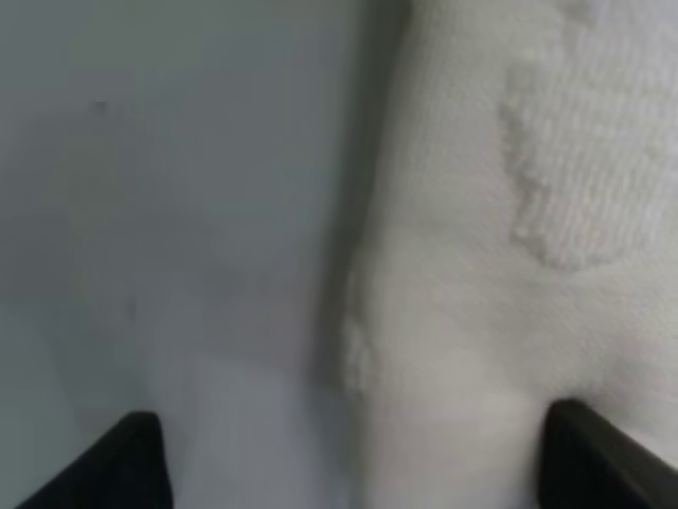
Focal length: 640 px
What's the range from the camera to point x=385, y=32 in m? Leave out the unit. 0.082
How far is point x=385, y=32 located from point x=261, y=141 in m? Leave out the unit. 0.022
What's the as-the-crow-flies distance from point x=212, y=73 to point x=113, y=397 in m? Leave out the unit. 0.056
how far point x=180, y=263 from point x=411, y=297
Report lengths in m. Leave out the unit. 0.035
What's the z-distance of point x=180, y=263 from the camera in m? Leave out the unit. 0.097
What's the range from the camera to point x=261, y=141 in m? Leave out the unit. 0.089
